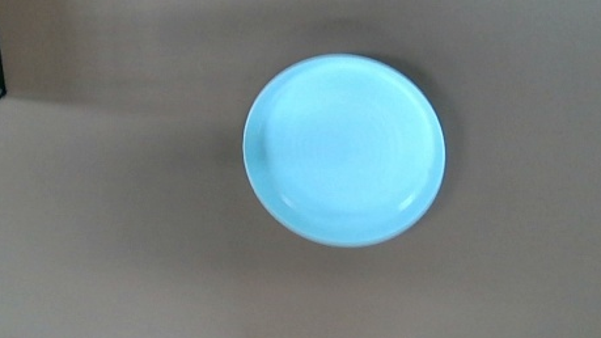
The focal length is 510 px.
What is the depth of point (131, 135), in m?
0.540
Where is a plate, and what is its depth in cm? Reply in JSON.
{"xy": [345, 140], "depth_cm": 47.7}
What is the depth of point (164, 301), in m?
0.617
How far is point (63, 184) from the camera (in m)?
0.590
